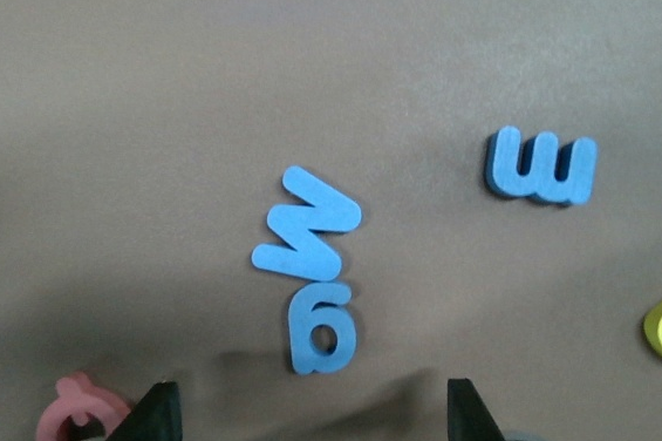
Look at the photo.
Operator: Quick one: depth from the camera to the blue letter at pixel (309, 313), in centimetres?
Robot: About 16.4 centimetres from the camera.
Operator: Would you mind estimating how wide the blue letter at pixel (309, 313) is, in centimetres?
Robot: Just about 2.3 centimetres.
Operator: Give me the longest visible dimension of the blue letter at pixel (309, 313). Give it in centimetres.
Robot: 3.3 centimetres, roughly.
